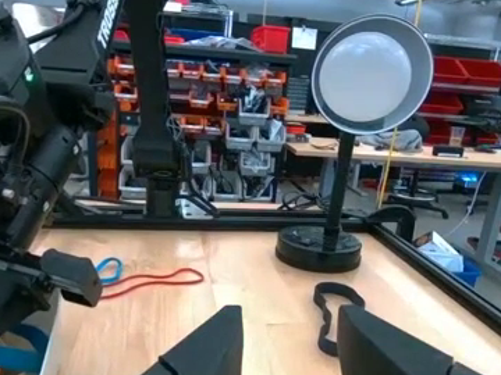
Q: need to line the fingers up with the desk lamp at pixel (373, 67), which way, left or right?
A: right
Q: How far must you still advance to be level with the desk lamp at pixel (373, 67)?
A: 40.7 centimetres
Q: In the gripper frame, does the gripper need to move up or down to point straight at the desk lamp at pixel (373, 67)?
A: up
